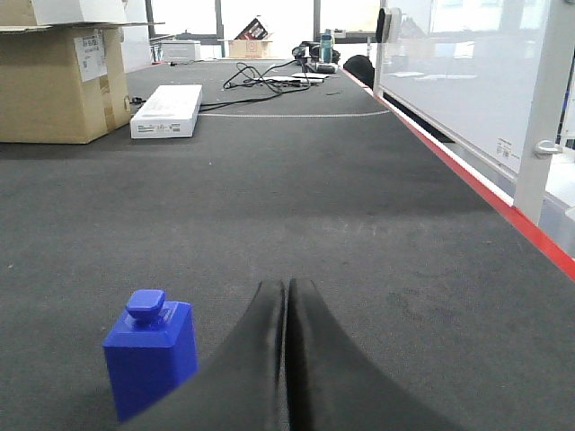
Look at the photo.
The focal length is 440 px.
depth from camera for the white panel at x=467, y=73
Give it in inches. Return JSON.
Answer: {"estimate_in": 34.5}
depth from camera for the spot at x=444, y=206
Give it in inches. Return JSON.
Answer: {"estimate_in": 25.9}
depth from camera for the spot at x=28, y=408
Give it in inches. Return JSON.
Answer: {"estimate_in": 12.4}
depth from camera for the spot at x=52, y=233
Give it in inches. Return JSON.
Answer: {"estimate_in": 22.9}
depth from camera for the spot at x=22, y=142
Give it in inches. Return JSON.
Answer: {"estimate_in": 39.4}
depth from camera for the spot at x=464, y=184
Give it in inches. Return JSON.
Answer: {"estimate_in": 29.2}
